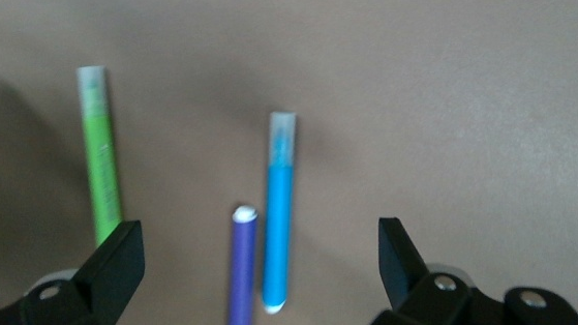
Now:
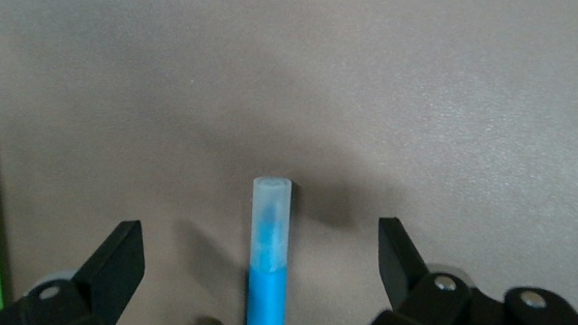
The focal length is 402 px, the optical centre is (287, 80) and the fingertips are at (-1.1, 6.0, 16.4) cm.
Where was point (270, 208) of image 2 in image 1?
[281, 128]
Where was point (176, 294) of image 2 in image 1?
[222, 185]
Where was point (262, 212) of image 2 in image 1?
[276, 131]
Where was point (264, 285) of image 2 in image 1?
[276, 176]
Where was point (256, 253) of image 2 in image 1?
[273, 156]
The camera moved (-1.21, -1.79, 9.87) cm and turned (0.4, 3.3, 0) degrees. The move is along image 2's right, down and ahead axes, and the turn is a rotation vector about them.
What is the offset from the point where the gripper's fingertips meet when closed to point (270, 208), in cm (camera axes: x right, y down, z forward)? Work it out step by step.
Match in image 1: (281, 128)
Lens distortion: small
Corrected for the turn = (281, 128) rotated by (-0.4, -3.3, 0) degrees = (258, 131)
Parallax in y = 131 - 208 = -77 px
Pixels from centre = 131 - 80 = 51 px
Depth = (focal length * move down - pixels from centre * move ahead) / parallax = (402 * (-1.79) - 51 * 9.87) / (-77) = (-719.58 - 503.37) / (-77) = -1222.95 / (-77) = 15.9 cm
Right of the camera = (x - centre x) * depth / focal length = (270 - 287) * 15.9 / 402 = -0.7 cm
Down from the camera = (y - centre y) * depth / focal length = (208 - 80) * 15.9 / 402 = 5.1 cm
From the fingertips = (right, down, depth) - fingertips = (-0.7, 5.1, 15.9) - (-1.1, 6.0, 16.4) = (0.4, -0.9, -0.5) cm
Is that point where the fingertips would close? yes
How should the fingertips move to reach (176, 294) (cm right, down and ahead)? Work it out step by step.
Match in image 1: (222, 185)
Lens distortion: small
Corrected for the turn = (222, 185) rotated by (-0.4, -3.3, 0) degrees = (198, 189)
Parallax in y = 189 - 294 = -105 px
Pixels from centre = 189 - 80 = 109 px
Depth = (focal length * move down - pixels from centre * move ahead) / parallax = (402 * (-1.79) - 109 * 9.87) / (-105) = (-719.58 - 1075.83) / (-105) = -1795.41 / (-105) = 17.1 cm
Right of the camera = (x - centre x) * depth / focal length = (176 - 287) * 17.1 / 402 = -4.7 cm
Down from the camera = (y - centre y) * depth / focal length = (294 - 80) * 17.1 / 402 = 9.1 cm
From the fingertips = (right, down, depth) - fingertips = (-4.7, 9.1, 17.1) - (-1.1, 6.0, 16.4) = (-3.6, 3.1, 0.7) cm
Is that point where the fingertips would close? no
